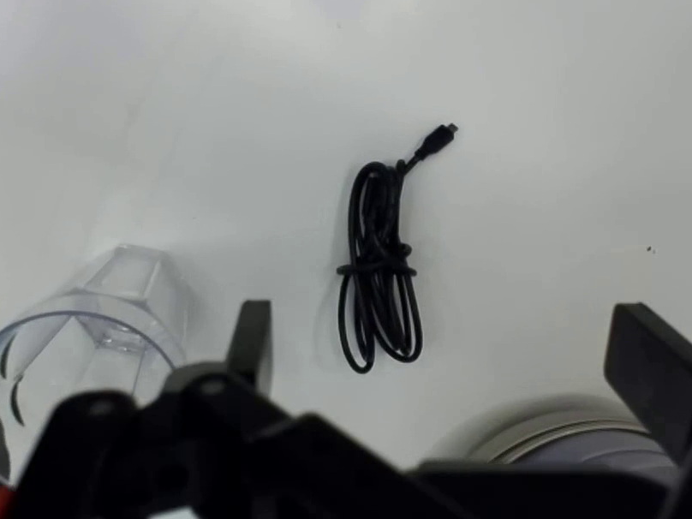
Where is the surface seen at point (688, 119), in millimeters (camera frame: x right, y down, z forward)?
(228, -94, 427)

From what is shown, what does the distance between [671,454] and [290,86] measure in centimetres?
31.2

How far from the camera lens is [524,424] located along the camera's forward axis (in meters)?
0.47

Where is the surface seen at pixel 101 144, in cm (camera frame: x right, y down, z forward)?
(-15.2, -7.2, 38.5)

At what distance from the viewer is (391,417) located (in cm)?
46.4

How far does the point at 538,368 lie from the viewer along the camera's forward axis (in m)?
0.47

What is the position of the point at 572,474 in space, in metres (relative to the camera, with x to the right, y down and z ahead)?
(0.035, 0.033, 0.098)

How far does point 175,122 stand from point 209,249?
0.278ft

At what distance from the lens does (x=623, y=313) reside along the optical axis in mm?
156

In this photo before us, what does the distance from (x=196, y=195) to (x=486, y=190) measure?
0.631 ft

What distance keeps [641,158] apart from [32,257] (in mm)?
408

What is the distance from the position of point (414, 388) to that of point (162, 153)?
24.0 cm

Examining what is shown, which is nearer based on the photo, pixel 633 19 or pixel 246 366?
pixel 246 366

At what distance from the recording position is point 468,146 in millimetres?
415

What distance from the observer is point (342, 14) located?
0.38 meters

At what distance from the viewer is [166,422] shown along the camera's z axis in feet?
0.37

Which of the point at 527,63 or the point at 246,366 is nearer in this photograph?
the point at 246,366

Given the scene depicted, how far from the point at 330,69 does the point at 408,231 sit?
118 mm

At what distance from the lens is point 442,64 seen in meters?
0.40

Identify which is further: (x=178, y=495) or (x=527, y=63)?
(x=527, y=63)

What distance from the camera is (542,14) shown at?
39.7 cm
